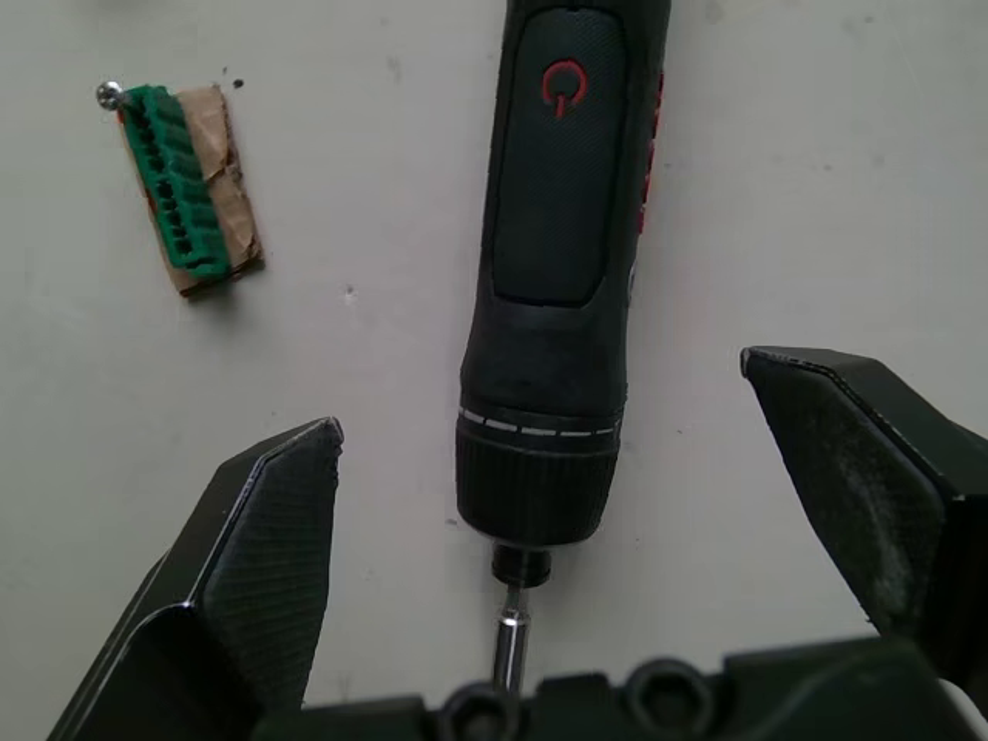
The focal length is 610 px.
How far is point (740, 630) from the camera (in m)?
0.167
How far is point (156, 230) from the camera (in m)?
0.169
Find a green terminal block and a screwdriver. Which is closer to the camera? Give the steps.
Green terminal block: pixel (156, 127), depth: about 15.6 cm
Screwdriver: pixel (544, 378), depth: about 13.2 cm
Depths: 13.2 < 15.6
Closer: screwdriver
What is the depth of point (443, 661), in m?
0.177
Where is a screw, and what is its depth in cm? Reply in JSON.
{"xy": [111, 96], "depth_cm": 15.1}
